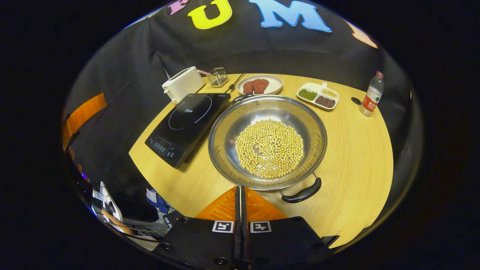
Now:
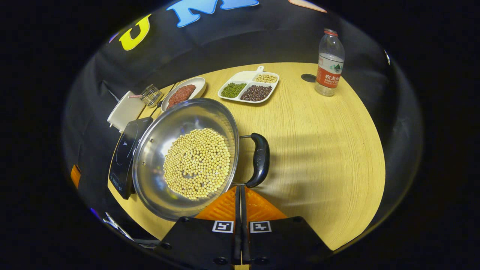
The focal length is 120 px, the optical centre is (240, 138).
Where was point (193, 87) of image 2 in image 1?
[267, 82]
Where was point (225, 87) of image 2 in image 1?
[300, 91]
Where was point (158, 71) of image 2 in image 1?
[226, 58]
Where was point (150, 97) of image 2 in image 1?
[215, 78]
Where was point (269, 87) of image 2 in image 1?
[333, 101]
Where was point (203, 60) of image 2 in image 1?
[275, 62]
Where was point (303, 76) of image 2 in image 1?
[352, 98]
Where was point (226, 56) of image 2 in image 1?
[296, 65]
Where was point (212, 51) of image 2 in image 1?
[286, 58]
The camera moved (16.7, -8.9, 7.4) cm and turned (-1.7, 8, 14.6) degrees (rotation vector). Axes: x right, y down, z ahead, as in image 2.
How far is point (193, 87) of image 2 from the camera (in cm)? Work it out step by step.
Match in image 1: (267, 82)
Lens distortion: too large to triangulate
Depth by eye ≈ 41.0 cm
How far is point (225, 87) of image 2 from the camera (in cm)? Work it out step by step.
Match in image 1: (300, 91)
Lens distortion: too large to triangulate
Depth by eye ≈ 34.1 cm
